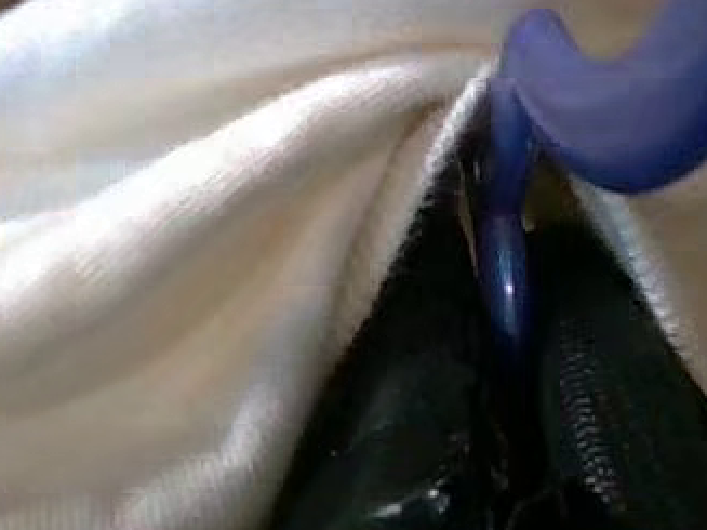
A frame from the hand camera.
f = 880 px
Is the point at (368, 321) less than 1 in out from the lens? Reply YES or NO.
NO.

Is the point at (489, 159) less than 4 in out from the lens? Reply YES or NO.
YES.

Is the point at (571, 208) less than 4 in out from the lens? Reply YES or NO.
YES.

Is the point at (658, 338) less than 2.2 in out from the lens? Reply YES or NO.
NO.

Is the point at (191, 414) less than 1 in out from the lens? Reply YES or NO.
NO.

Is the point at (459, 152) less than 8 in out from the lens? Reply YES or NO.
YES.

